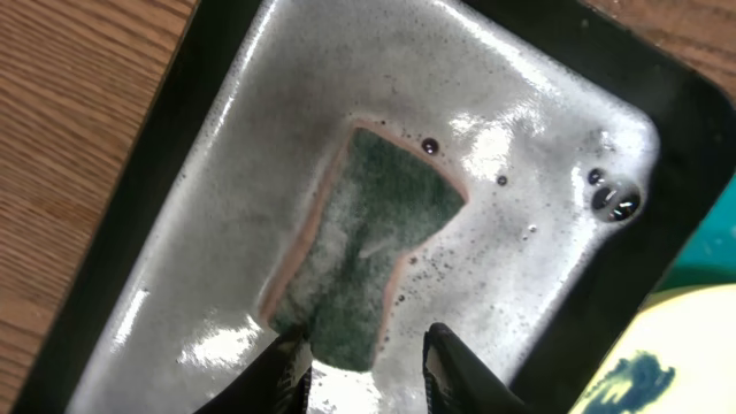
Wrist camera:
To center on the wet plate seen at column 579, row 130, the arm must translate right.
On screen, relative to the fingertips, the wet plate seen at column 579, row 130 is higher.
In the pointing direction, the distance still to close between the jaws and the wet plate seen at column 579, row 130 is 85 mm.
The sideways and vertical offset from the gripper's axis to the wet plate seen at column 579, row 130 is 89 mm right and 33 mm up.
